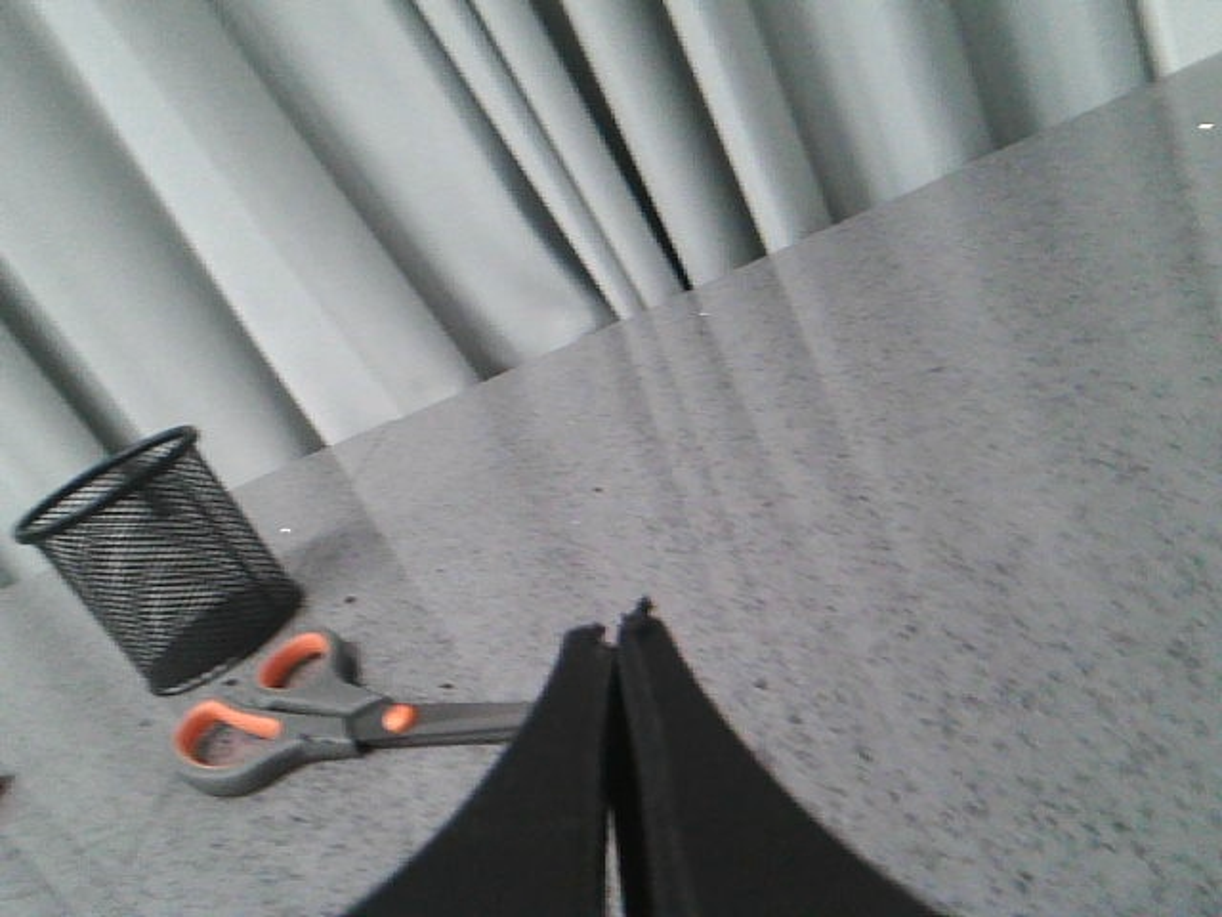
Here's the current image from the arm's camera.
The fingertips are 10 centimetres off the work surface.
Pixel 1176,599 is 0 centimetres above the work surface.
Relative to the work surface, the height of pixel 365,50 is 23 centimetres.
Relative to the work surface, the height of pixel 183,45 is 28 centimetres.
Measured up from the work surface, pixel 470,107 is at 17 centimetres.
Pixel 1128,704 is 0 centimetres above the work surface.
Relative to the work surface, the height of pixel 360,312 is 8 centimetres.
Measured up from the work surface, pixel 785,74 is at 10 centimetres.
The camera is 17 centimetres above the work surface.
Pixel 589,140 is 12 centimetres above the work surface.
